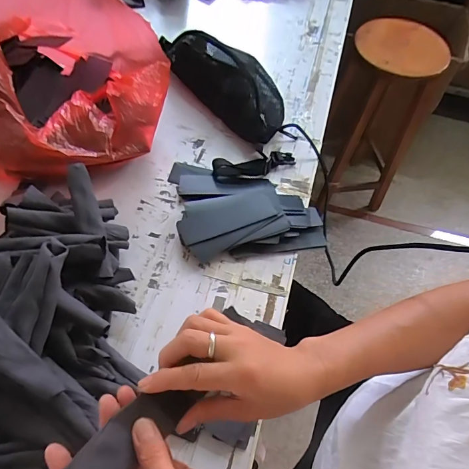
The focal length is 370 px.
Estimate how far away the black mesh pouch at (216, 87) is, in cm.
70.1
